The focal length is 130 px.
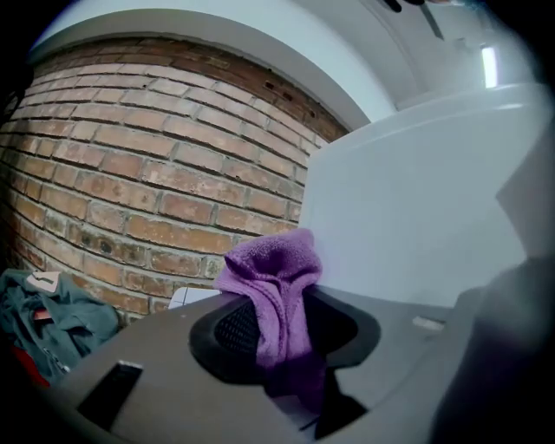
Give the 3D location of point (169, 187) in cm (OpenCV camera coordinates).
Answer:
(-22.9, -6.9, 22.2)

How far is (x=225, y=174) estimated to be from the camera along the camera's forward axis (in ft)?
0.93

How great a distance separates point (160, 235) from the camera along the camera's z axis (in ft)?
0.70

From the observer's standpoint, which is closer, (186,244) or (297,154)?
(186,244)

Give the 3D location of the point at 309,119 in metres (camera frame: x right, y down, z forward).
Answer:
(0.111, -0.385, 0.417)

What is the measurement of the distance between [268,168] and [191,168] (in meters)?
0.19

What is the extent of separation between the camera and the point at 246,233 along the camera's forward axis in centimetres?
30.8

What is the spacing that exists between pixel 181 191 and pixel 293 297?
0.941 feet

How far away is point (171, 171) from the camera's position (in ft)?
0.73

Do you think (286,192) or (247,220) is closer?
(247,220)

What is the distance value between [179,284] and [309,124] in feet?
2.04

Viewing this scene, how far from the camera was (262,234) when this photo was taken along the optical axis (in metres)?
0.33

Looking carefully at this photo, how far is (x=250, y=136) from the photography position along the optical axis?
0.31 meters

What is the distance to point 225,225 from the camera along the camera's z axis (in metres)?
0.28

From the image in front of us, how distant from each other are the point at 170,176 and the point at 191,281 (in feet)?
0.75

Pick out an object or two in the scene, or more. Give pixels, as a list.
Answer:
- purple cloth (272, 278)

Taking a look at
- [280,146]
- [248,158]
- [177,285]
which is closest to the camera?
[177,285]

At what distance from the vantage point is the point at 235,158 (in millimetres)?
294
